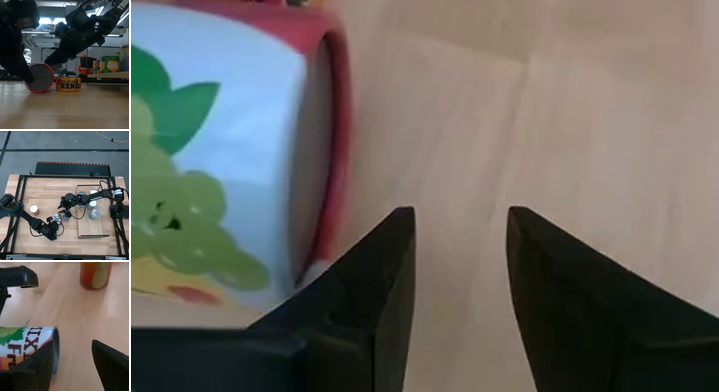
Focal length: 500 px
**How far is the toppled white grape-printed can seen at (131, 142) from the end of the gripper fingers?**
2.6 in

